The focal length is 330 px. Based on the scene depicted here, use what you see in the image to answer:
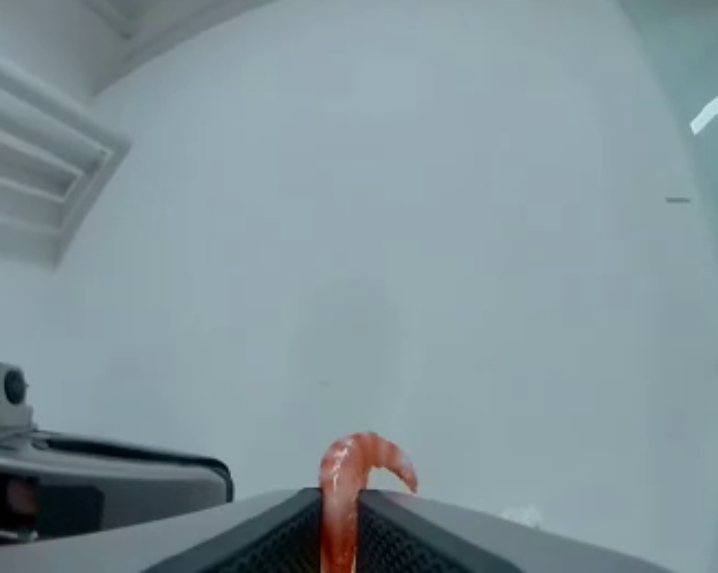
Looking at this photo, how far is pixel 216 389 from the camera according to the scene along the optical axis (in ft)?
2.952

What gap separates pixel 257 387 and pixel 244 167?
2.220 feet

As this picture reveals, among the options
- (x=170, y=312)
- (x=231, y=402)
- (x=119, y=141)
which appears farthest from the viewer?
(x=119, y=141)

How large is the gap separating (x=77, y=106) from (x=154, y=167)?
39.6 cm

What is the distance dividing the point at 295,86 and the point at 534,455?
4.173 ft

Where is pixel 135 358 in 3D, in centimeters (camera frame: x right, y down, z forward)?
(-78.1, 23.3, 99.8)

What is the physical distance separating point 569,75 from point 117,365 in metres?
1.749

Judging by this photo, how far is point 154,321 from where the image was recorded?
100.0 cm

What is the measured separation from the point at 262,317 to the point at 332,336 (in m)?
0.216

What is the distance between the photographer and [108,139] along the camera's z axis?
3.742 feet

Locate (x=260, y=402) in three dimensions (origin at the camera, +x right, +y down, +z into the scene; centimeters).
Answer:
(-27.6, 32.0, 85.9)

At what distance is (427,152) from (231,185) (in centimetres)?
59.7

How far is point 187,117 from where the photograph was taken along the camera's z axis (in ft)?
3.686

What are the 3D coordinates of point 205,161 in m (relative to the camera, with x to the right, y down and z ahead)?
(-0.516, -0.438, 1.056)

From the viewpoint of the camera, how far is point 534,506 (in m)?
0.637

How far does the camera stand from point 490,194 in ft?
2.666

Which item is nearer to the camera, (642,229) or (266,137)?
(642,229)

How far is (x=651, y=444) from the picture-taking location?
1.974 ft

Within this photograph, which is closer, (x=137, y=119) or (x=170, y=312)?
(x=170, y=312)

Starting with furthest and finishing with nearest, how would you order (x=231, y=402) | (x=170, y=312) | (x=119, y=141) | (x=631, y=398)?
1. (x=119, y=141)
2. (x=170, y=312)
3. (x=231, y=402)
4. (x=631, y=398)

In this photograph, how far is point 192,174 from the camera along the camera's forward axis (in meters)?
1.062

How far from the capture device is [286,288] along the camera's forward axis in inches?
35.36
